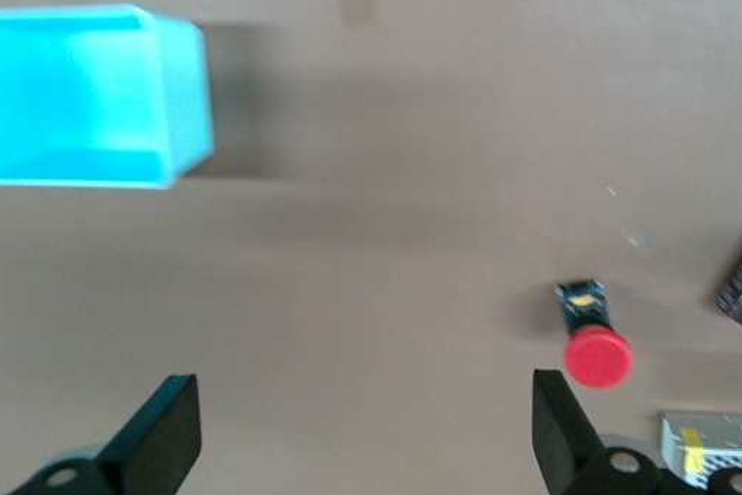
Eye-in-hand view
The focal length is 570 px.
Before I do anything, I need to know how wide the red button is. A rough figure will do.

4 cm

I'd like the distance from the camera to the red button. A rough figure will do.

32 cm

